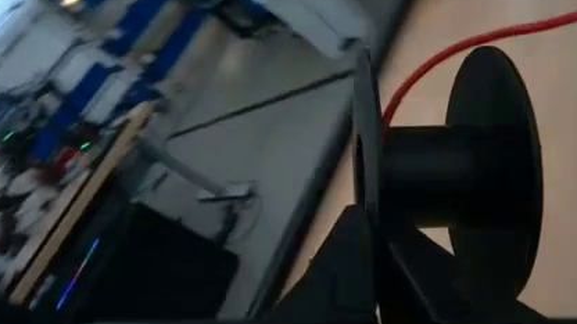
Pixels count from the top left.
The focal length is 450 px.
A string stretched from the spool at [476, 179] to the spot at [125, 211] would measure 2.2 meters.
Out of the spot at [125, 211] and the spool at [476, 179], the one further from the camera is the spot at [125, 211].
Relative to the camera, the spot at [217, 56] sits at a depth of 4.5 meters.
distance from the spot at [29, 255] to the spot at [79, 183] is roughly 0.4 meters
The distance between the lens and the spot at [79, 183] is 2.3 meters.
Relative to the camera, the spot at [29, 255] sits at a depth of 2.2 meters.
